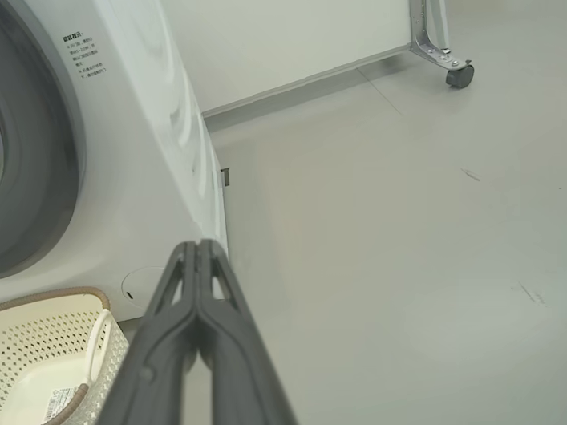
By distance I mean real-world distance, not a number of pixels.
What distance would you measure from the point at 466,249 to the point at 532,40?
2.517 feet

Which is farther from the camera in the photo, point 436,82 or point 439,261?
point 436,82

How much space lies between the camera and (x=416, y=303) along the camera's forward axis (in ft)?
1.996

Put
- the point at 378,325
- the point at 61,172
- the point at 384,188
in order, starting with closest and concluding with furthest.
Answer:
the point at 61,172
the point at 378,325
the point at 384,188

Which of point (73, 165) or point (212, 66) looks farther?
point (212, 66)

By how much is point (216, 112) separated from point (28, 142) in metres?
0.781

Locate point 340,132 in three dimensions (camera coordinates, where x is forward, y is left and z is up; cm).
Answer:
(100.6, -13.3, 19.4)

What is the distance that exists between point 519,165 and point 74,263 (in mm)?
772

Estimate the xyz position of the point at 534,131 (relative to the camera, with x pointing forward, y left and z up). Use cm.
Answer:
(84.8, -46.7, 15.4)

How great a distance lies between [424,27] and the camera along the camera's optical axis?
112.3 cm

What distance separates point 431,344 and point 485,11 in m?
1.193

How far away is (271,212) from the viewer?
32.58 inches

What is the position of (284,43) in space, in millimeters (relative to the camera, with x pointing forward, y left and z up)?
(1060, -1, 448)

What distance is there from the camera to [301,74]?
112.5 cm

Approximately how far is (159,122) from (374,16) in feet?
2.727

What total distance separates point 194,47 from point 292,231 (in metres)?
0.579

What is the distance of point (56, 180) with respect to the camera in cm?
40.5

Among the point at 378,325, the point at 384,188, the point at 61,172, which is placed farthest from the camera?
the point at 384,188

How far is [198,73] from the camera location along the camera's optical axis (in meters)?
1.049

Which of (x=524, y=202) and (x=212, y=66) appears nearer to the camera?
(x=524, y=202)

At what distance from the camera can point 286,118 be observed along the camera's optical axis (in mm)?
1128

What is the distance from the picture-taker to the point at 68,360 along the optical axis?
0.624m

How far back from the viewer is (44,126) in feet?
1.199
